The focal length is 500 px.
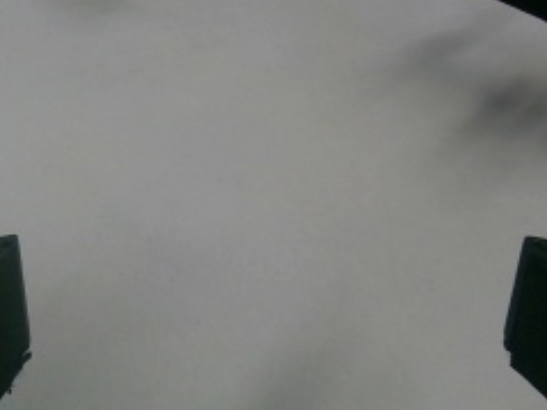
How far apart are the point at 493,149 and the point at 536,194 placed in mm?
40

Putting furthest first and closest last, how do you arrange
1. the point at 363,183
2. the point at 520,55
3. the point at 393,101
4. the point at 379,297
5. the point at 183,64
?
the point at 520,55
the point at 393,101
the point at 183,64
the point at 363,183
the point at 379,297

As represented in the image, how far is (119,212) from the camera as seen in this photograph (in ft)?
0.658

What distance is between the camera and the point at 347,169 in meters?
0.268

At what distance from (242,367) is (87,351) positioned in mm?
52

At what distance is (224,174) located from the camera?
236mm

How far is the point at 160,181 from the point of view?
0.723 feet

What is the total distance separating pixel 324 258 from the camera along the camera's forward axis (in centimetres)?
21.8

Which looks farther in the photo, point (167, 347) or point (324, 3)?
point (324, 3)

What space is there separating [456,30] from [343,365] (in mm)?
370

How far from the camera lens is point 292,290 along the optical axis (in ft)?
0.655

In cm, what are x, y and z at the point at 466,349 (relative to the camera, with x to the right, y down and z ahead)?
(7.6, 5.8, 20.5)

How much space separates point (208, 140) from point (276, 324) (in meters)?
0.107

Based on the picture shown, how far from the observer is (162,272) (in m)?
0.187

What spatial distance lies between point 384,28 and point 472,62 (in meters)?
0.075

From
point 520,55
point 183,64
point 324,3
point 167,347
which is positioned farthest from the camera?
point 520,55

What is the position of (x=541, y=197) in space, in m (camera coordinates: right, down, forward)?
(0.154, -0.004, 0.304)

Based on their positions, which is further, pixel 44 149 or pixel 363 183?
pixel 363 183

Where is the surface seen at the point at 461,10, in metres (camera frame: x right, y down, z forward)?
(0.177, -0.185, 0.496)

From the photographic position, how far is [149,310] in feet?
0.568

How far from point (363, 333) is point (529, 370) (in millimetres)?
114

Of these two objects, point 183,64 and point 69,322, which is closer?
point 69,322

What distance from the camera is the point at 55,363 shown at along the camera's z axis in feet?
0.490
